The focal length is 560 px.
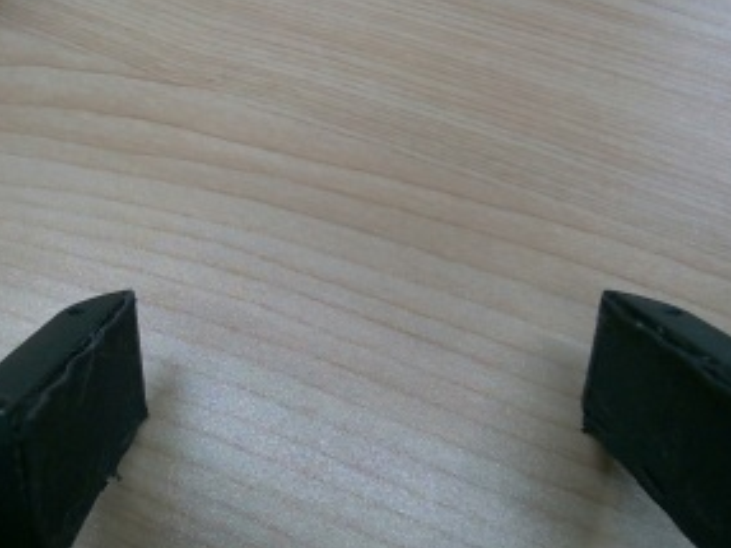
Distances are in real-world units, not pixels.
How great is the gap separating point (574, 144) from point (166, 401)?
0.355 ft

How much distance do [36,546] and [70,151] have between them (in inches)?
3.78

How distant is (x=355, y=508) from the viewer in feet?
0.304

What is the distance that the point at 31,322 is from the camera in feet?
0.341

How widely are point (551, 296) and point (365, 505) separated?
55mm

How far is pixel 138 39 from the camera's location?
146 millimetres

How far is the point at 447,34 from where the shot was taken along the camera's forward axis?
0.153m

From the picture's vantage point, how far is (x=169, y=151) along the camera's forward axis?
127 millimetres

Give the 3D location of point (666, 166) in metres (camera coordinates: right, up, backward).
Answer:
(0.069, 0.025, -0.134)

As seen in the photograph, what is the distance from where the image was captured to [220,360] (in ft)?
0.339

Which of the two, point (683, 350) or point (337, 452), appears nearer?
point (683, 350)

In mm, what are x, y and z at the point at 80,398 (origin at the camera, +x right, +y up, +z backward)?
(-36, -16, -66)

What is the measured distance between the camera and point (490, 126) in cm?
13.7

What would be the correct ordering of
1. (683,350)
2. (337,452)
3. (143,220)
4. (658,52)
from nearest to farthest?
(683,350) → (337,452) → (143,220) → (658,52)

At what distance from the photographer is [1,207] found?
0.382 feet

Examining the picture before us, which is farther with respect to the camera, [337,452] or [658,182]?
[658,182]

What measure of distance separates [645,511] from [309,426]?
0.059 meters

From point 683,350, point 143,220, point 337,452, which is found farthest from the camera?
point 143,220

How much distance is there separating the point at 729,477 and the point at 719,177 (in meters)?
0.091

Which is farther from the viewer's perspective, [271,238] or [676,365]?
[271,238]

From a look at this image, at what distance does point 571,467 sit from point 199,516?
6.5 centimetres

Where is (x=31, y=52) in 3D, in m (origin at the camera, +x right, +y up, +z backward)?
(-0.089, 0.059, -0.141)

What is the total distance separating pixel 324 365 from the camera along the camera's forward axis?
104 mm
